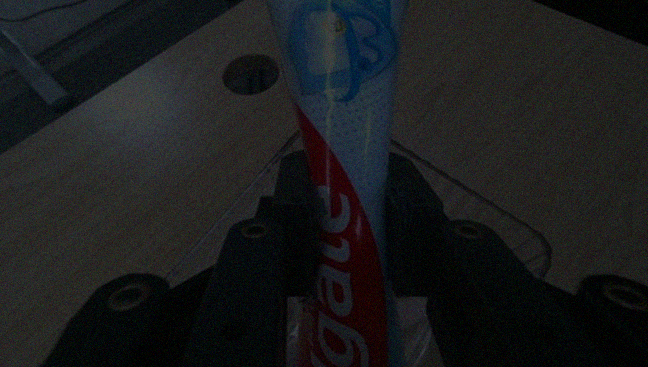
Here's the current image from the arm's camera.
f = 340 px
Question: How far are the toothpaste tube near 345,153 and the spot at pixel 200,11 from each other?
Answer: 151.2 cm

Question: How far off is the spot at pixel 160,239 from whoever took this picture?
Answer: 22.1 cm

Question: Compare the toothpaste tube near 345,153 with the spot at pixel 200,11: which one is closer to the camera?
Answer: The toothpaste tube near 345,153

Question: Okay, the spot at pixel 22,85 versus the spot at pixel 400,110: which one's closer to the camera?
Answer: The spot at pixel 400,110

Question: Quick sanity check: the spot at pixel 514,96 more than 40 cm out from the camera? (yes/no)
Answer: No

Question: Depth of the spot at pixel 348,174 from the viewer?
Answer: 8.4 cm

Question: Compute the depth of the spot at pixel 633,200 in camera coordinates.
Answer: 22.7 cm

